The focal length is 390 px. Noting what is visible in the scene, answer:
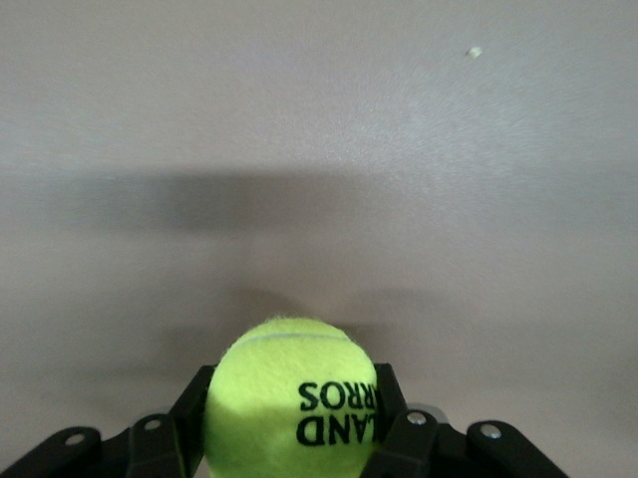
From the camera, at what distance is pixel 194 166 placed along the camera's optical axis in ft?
0.607

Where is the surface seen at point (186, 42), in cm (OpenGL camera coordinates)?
(-6.1, 9.0, -17.4)

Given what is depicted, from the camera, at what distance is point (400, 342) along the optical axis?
19.8cm

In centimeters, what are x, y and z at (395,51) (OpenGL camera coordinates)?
(3.3, 8.5, -17.3)

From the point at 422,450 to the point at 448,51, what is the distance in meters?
0.161

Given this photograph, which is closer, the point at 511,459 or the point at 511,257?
the point at 511,459

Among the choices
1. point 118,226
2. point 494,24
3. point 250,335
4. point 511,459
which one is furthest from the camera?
point 118,226

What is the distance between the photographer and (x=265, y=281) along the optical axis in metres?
0.195

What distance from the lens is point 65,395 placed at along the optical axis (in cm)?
20.9

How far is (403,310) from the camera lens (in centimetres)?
19.5

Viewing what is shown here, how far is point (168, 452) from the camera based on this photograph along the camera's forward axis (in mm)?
94

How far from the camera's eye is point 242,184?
0.186 meters

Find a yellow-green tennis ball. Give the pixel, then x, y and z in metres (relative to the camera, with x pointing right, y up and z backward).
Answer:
(288, 392), at (-0.010, -0.045, -0.114)

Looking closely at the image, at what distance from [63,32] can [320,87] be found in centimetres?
12.0

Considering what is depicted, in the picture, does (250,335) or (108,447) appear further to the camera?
(250,335)

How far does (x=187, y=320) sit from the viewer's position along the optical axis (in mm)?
199

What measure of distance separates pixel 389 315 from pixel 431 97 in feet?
0.350

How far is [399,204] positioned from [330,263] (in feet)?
0.144
